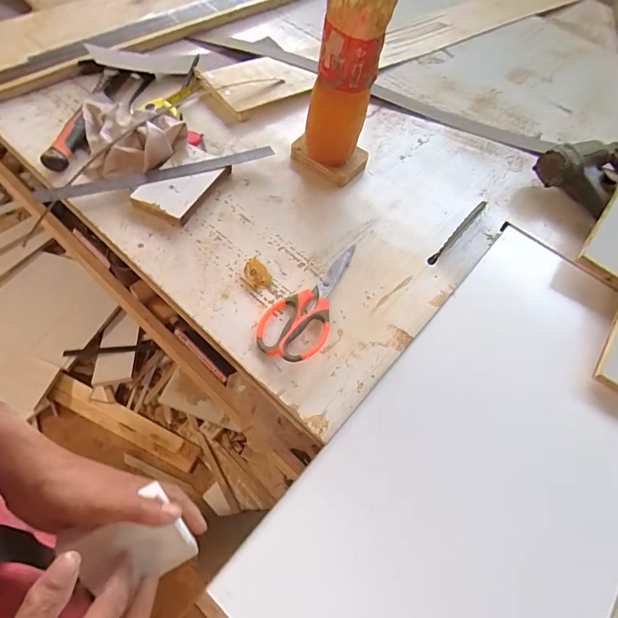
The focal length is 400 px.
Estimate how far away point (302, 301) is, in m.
0.50
